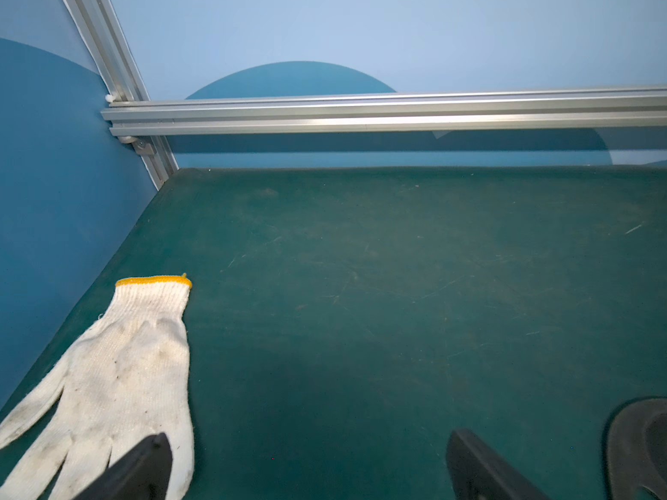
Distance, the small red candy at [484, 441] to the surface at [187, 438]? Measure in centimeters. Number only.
no small red candy in this image
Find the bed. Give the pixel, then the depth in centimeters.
can't see any bed
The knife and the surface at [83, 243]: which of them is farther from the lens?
no knife in view
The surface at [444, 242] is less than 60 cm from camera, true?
yes
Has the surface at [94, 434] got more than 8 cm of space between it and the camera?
yes
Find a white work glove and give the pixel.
[118, 378]
